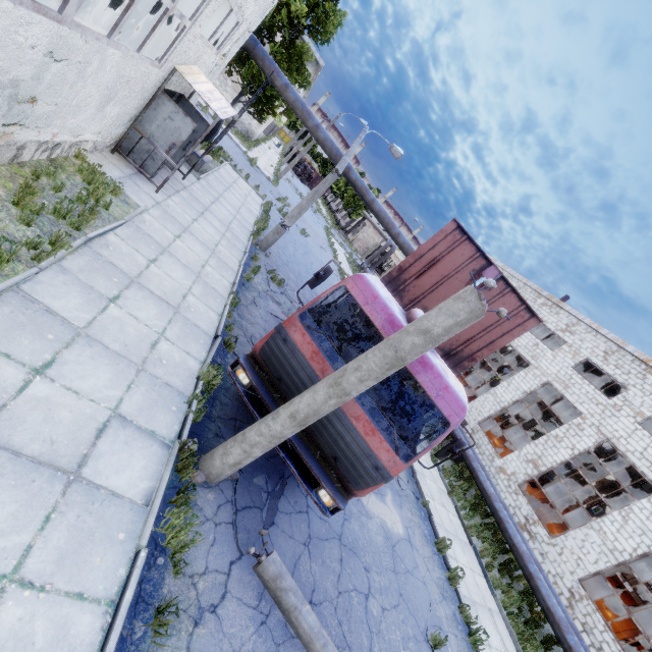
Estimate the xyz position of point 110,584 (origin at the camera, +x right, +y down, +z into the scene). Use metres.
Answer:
(-2.24, 2.69, 3.39)

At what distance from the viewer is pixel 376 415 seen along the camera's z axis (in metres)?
4.95

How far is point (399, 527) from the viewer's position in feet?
29.0

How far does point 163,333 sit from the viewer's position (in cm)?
636

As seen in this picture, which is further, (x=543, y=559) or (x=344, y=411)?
(x=543, y=559)

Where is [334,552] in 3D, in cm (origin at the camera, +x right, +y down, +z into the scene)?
(17, 435, 626)

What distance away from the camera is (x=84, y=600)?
3164 millimetres

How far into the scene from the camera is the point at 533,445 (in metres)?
18.8

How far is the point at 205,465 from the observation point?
16.5ft

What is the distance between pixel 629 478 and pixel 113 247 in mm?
41277

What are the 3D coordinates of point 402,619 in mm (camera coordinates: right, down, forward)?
(1554, 5938, 6586)

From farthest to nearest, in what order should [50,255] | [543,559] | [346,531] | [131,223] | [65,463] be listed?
[543,559], [131,223], [346,531], [50,255], [65,463]

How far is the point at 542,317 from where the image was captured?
23.7 m

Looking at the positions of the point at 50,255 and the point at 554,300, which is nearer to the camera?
the point at 50,255

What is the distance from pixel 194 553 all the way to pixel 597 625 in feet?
59.1

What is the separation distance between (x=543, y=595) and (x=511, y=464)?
824cm

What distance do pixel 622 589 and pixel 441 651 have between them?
2650 cm

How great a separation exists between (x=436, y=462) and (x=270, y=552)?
38.3ft

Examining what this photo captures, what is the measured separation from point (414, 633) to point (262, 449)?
18.2ft

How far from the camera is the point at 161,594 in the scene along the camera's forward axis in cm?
368

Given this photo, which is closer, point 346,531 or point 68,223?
point 68,223

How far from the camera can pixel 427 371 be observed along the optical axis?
498 centimetres

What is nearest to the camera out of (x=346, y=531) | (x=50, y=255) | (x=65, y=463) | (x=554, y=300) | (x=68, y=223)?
(x=65, y=463)
